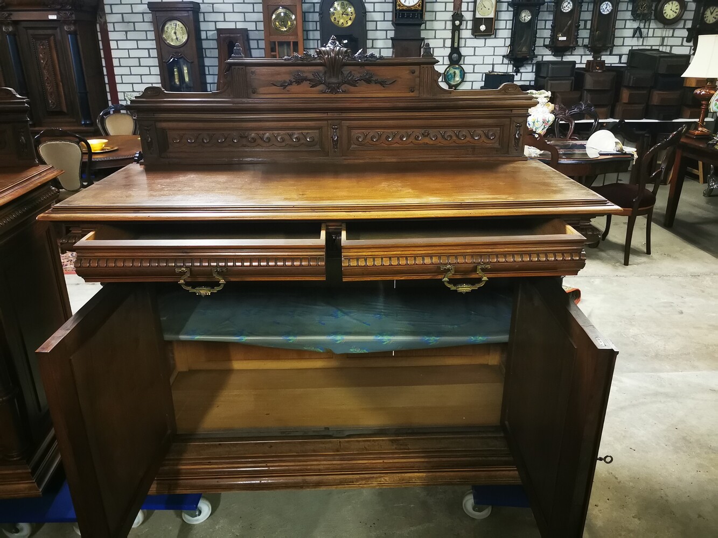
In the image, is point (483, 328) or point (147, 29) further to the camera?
point (147, 29)

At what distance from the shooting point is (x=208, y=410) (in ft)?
5.71

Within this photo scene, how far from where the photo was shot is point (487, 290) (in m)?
1.75

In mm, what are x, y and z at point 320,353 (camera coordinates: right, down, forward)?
(-142, 315, 1902)

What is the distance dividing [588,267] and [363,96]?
2531mm

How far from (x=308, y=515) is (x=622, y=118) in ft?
18.2

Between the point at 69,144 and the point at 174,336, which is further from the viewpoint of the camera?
the point at 69,144

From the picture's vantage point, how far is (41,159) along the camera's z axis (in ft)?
10.6

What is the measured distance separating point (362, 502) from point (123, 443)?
0.78 metres

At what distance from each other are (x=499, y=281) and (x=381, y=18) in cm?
485

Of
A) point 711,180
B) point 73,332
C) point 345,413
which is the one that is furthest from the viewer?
point 711,180

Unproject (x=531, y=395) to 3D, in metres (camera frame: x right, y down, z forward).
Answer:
(0.48, 0.35, 1.42)

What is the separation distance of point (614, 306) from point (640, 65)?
4.01 metres

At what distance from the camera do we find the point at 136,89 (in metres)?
5.98

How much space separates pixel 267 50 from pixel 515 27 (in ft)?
8.88

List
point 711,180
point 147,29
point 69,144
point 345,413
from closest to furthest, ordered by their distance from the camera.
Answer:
point 345,413
point 69,144
point 711,180
point 147,29

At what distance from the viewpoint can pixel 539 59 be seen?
5.89 m

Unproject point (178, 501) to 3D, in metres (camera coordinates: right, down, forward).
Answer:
(-0.55, 0.70, 1.55)

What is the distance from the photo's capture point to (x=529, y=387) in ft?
4.73

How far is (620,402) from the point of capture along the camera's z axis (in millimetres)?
2115

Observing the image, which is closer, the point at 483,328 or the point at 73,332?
the point at 73,332

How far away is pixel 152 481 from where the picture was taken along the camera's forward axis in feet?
4.71

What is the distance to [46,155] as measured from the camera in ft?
11.4
